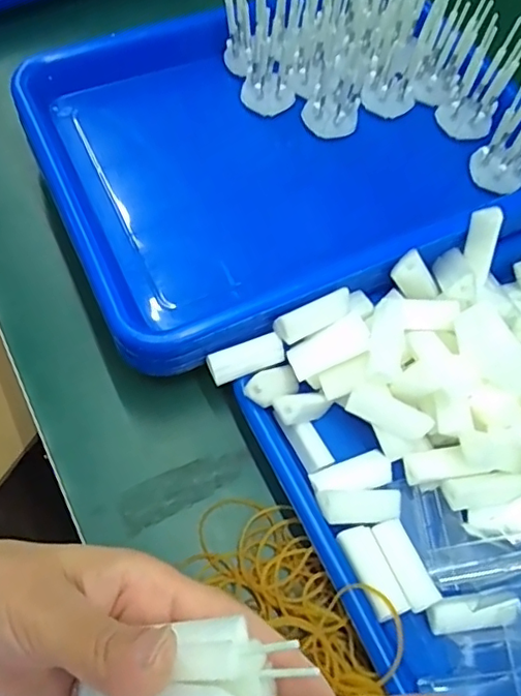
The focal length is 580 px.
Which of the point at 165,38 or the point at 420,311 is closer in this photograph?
the point at 420,311

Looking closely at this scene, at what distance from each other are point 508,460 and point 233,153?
272 mm

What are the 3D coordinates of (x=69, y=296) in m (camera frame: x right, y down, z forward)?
(-0.138, -0.037, 0.408)

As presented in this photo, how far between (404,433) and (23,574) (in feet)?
0.725

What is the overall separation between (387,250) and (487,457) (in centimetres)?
13.0

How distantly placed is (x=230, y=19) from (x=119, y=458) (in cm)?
32.4

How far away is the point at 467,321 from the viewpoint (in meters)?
0.354

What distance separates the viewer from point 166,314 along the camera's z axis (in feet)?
1.117

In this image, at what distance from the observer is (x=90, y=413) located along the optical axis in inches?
14.21

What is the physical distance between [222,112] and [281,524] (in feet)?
0.975

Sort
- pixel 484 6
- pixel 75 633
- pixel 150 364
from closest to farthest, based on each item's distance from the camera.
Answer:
1. pixel 75 633
2. pixel 150 364
3. pixel 484 6

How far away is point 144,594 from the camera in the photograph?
20.9cm

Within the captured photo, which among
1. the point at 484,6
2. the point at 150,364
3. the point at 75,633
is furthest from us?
the point at 484,6

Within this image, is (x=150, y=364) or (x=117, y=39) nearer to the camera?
(x=150, y=364)

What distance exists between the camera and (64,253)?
0.424 meters

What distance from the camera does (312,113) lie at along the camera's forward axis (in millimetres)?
415

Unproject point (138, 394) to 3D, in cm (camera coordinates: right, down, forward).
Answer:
(-8.2, 3.1, 37.8)

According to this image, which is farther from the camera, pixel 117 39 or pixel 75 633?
pixel 117 39

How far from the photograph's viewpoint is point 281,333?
0.337 m

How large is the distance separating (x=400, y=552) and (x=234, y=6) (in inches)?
15.08

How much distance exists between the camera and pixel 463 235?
375 mm

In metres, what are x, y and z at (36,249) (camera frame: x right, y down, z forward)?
(-0.167, -0.073, 0.419)

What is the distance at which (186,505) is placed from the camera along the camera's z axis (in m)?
0.343
